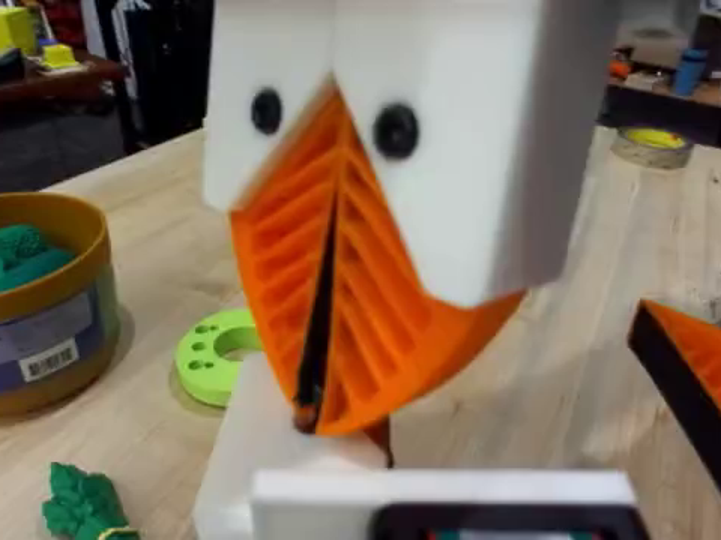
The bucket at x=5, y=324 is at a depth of 31.2 centimeters.
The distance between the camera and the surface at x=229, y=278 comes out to 49.6 centimeters.
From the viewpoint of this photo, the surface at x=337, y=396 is 15.1 centimeters away.
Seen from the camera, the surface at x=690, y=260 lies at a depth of 54.6 centimeters.
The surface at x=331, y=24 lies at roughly 12.4 centimeters from the camera.
